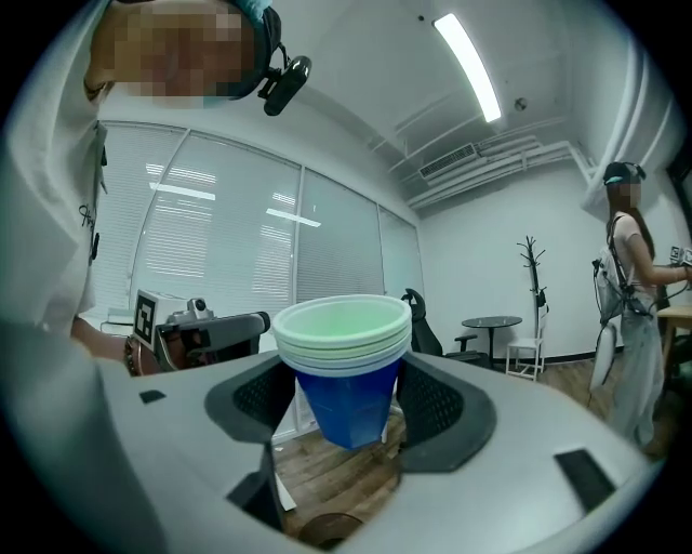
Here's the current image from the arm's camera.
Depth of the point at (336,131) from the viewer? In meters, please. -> 1.81 m.
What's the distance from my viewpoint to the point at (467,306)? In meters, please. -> 2.10 m.
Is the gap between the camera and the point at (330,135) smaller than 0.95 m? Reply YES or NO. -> NO.
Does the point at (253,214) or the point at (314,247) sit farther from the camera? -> The point at (314,247).
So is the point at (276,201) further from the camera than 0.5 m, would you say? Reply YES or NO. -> YES.
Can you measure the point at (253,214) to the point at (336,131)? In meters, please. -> 1.75 m.
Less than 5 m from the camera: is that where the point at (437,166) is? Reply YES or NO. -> YES.
